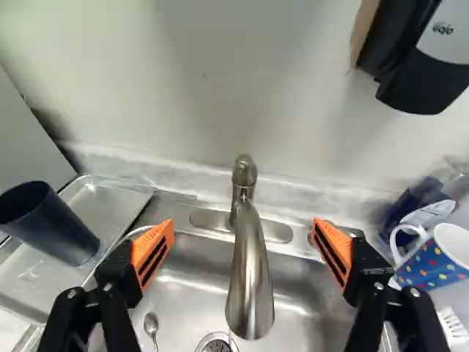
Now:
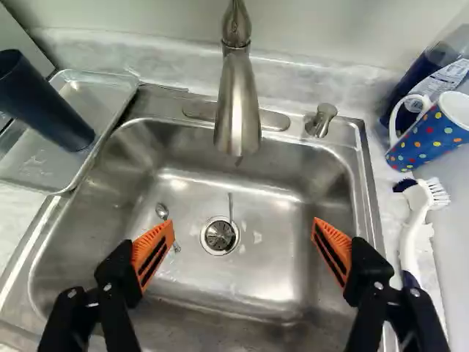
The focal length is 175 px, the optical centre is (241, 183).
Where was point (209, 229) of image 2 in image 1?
[204, 350]
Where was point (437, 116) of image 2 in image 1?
[436, 251]
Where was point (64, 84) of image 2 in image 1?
[81, 188]
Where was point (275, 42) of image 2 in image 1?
[276, 168]
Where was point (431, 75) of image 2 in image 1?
[421, 209]
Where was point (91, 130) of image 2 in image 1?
[97, 240]
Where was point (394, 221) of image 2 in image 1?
out of view
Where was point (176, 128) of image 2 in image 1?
[182, 235]
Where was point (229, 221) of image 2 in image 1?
[228, 340]
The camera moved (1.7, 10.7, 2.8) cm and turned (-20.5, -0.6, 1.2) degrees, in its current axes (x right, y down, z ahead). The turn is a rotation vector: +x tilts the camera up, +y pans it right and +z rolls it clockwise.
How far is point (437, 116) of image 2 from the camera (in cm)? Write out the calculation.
In image 1: (436, 251)
Lens distortion: too large to triangulate
Estimated depth ≈ 26.3 cm
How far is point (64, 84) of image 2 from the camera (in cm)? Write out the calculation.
In image 1: (81, 188)
Lens distortion: too large to triangulate
Estimated depth ≈ 44.4 cm
